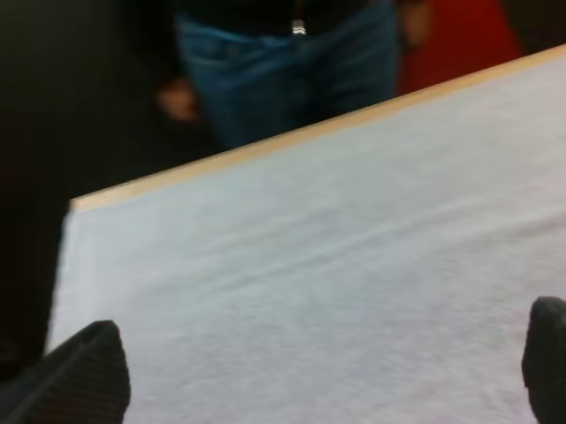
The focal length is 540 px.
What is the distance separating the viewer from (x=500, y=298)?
1.306 ft

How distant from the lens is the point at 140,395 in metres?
0.419

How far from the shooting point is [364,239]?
1.537 ft

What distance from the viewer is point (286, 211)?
517 millimetres

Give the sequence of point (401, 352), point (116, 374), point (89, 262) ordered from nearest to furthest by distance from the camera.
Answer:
point (116, 374)
point (401, 352)
point (89, 262)

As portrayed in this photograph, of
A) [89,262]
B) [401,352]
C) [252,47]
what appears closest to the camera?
[401,352]

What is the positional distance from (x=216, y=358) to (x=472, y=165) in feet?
0.942

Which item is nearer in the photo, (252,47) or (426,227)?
(426,227)

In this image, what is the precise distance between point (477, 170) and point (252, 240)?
0.709 feet

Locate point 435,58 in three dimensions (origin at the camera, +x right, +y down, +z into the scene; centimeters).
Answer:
(27.8, -32.0, 106.6)

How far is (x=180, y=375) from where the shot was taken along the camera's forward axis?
42.2 cm

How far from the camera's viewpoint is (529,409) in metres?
0.338

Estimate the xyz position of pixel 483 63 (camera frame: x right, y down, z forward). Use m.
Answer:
(0.384, -0.322, 1.103)

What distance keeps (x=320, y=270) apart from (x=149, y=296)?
0.158m

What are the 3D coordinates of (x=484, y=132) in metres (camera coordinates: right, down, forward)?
(0.185, -0.087, 0.529)

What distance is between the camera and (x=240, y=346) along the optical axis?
42.6cm

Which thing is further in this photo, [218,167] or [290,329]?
[218,167]

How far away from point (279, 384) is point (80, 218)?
330mm

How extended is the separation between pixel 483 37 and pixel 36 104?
889mm

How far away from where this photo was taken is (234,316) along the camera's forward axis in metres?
0.448

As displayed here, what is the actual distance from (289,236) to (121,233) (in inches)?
7.38

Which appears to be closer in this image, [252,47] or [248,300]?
[248,300]

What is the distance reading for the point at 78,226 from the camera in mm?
593
